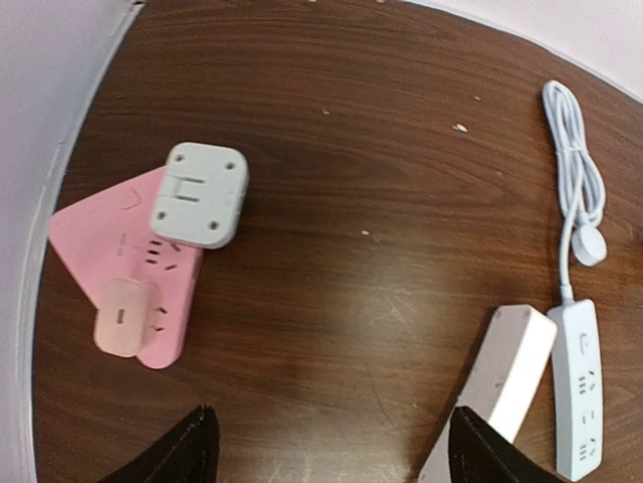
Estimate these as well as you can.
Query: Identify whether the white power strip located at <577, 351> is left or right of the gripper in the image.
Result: right
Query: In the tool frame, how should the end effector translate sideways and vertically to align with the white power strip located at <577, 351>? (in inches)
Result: 8.3 inches right, 3.4 inches down
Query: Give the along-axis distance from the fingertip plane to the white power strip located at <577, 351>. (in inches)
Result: 4.5 inches
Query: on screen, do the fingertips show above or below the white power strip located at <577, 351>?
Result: below
